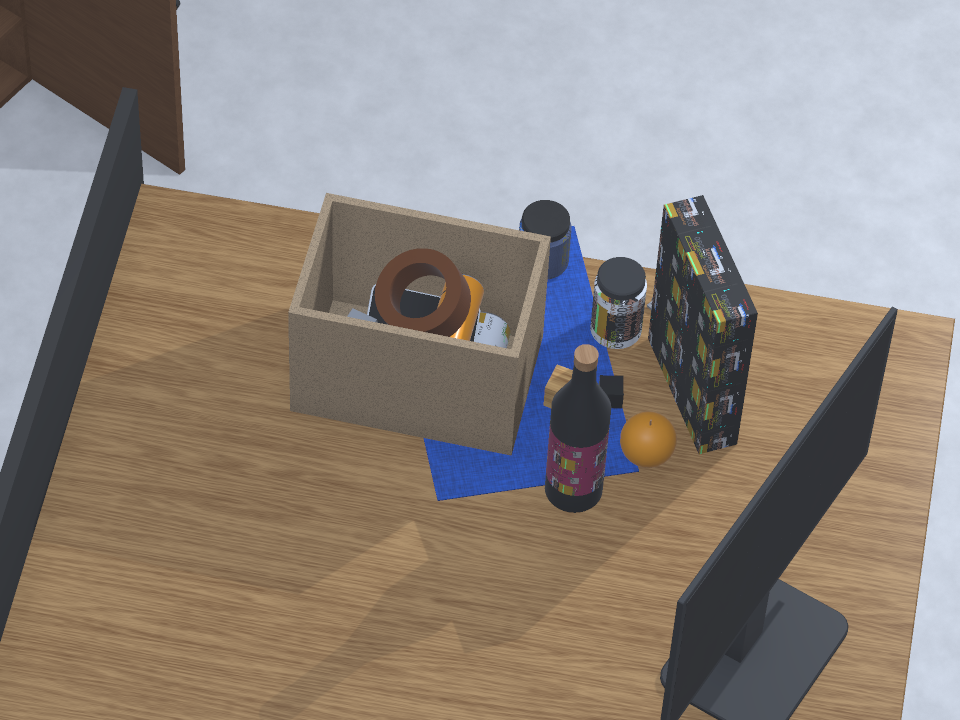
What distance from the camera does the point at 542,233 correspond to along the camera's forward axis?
4.845 m

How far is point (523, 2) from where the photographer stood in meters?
6.112

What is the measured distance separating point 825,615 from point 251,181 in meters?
1.617

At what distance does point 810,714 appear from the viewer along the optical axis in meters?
4.540

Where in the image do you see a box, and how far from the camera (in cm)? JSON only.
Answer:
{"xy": [701, 324], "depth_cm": 459.9}

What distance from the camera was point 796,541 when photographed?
14.648 feet

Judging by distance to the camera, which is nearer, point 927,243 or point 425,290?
point 425,290

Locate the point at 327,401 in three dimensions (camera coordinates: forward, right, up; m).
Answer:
(4.746, -0.200, -0.054)

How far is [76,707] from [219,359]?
56.0 centimetres

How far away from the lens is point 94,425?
15.622ft

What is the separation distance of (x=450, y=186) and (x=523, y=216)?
3.358 ft

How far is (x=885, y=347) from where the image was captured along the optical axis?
4381 mm

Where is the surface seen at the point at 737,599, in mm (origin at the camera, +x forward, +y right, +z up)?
(4325, 308, -287)

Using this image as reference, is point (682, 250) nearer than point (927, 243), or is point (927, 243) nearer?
point (682, 250)

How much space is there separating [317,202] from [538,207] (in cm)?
103.6

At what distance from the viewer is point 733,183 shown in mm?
5898

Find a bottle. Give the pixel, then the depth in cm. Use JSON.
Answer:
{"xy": [578, 437], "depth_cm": 456.3}

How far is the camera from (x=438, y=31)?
238.90 inches
